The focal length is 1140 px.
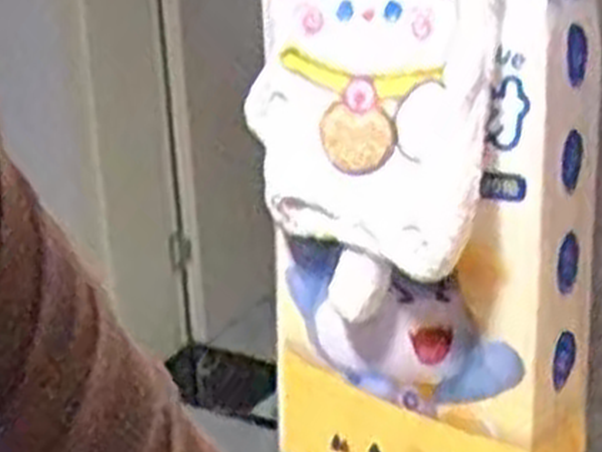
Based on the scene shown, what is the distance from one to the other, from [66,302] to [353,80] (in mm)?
359

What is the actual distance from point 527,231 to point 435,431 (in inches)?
4.95

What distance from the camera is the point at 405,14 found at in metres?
0.567

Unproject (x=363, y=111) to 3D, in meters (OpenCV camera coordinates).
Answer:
(0.032, -0.059, 0.588)

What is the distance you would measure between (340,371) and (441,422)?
64 millimetres

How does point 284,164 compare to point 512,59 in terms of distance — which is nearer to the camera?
point 512,59

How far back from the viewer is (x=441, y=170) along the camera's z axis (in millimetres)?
555

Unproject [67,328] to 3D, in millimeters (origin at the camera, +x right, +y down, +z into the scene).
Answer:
(-51, 22, 250)

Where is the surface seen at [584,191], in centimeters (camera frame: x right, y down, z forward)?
(15.0, -1.8, 60.0)

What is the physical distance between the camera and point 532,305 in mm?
562

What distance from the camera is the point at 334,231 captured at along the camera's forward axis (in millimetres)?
599

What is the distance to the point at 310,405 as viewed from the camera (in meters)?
0.656

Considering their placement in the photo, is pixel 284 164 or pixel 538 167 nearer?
pixel 538 167

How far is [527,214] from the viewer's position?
554 mm

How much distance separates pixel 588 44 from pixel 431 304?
15.8 cm

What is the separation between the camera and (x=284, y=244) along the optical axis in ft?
2.112

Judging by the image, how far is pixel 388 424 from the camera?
62.4 centimetres

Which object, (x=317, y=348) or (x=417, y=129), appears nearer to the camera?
(x=417, y=129)

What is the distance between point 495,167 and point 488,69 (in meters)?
0.050

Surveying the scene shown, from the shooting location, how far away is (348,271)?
604 mm

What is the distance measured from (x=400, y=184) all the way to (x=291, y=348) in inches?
5.17
